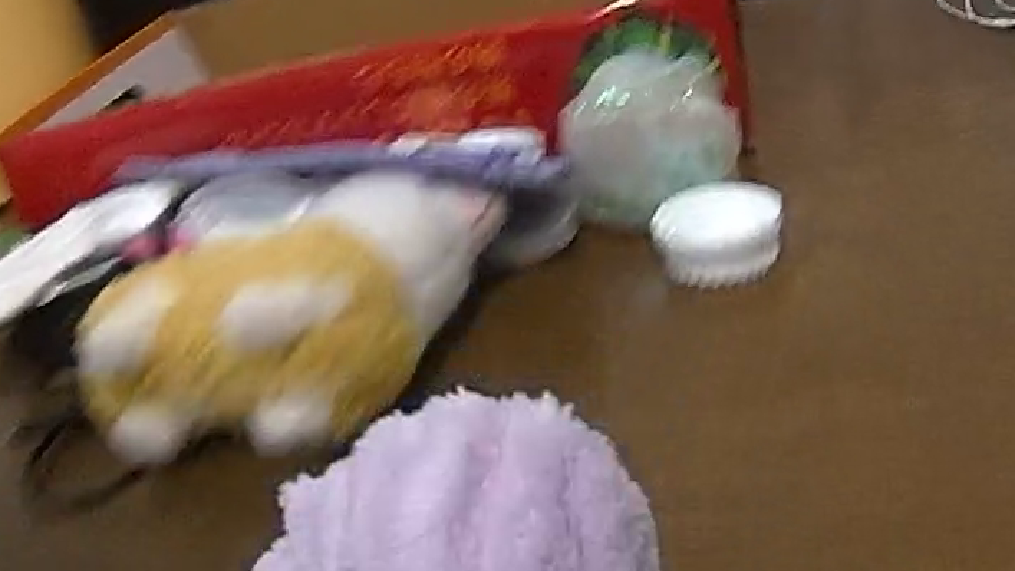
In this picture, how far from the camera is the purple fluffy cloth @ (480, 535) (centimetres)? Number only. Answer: 12.5
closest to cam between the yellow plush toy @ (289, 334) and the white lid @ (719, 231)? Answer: yellow plush toy
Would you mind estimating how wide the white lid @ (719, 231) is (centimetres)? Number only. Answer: 4.0
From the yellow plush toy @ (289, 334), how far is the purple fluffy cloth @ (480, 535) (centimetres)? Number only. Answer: 15.3
